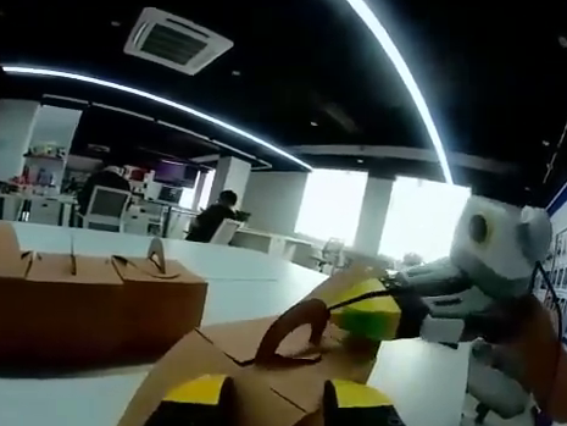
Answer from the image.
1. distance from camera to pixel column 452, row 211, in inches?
Roughly 148.4 in.
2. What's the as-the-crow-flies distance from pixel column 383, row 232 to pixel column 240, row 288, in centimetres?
Just about 429.0 cm.
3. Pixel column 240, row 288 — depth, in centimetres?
57.7 cm, roughly.
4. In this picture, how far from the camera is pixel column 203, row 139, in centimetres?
It's about 516.7 cm away.
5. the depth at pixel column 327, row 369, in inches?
4.8 in, roughly.
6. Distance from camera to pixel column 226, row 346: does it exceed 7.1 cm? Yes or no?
yes
